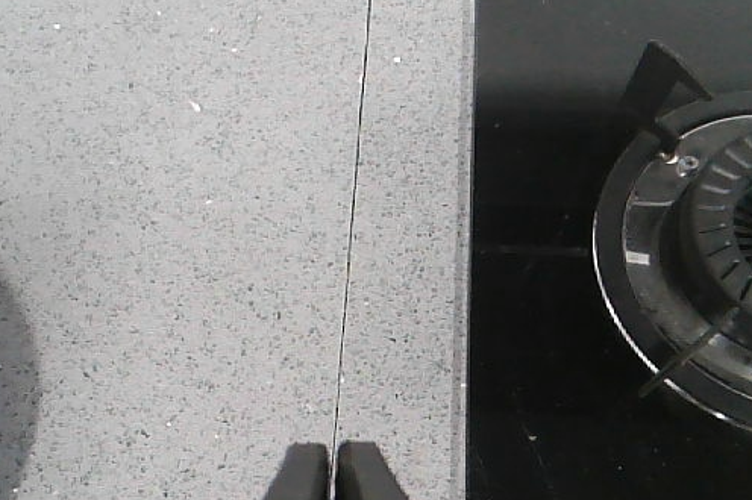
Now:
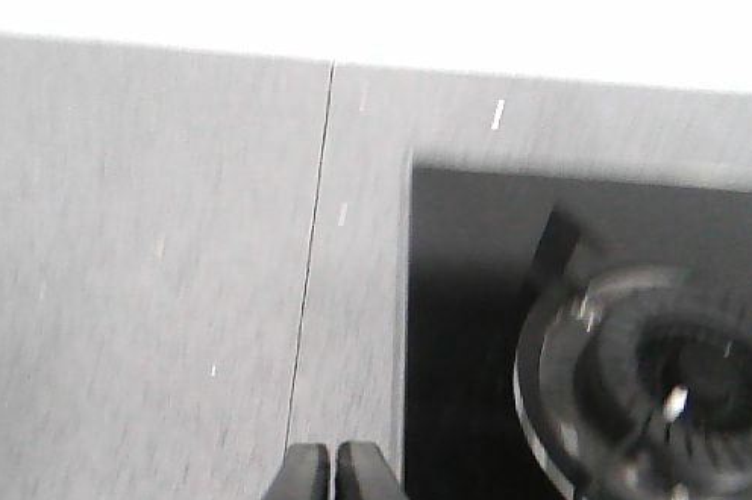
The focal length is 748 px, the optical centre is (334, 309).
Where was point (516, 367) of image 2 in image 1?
[595, 230]
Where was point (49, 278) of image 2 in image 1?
[84, 143]
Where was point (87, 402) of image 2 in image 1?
[137, 279]
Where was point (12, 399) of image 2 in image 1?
[62, 278]
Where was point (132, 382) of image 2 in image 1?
[181, 256]
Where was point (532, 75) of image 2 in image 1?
out of view
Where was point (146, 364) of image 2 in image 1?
[194, 236]
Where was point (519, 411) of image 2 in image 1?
[599, 277]
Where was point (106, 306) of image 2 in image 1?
[147, 173]
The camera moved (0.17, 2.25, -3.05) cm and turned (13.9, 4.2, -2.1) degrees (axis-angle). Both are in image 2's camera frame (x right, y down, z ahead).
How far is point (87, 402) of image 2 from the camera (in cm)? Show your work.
Match in image 1: (137, 279)
Lens distortion: small
With the camera's turn undone = (137, 279) rotated by (-13.9, -4.2, 2.1) degrees = (70, 455)
Parallax in y = 455 - 402 = 53 px
Pixels from centre = 455 - 309 = 146 px
Depth = (focal length × move down - pixels from centre × move ahead) / parallax = (748 × 2.25 - 146 × (-3.05)) / 53 = (1683 - (-445.3)) / 53 = 2128.3 / 53 = 40.2 cm
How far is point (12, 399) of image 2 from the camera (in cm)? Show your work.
Match in image 1: (62, 278)
Lens distortion: small
With the camera's turn undone = (62, 278) rotated by (-13.9, -4.2, 2.1) degrees = (-10, 452)
Parallax in y = 452 - 399 = 53 px
Pixels from centre = 452 - 309 = 143 px
Depth = (focal length × move down - pixels from centre × move ahead) / parallax = (748 × 2.25 - 143 × (-3.05)) / 53 = (1683 - (-436.15)) / 53 = 2119.15 / 53 = 40.0 cm
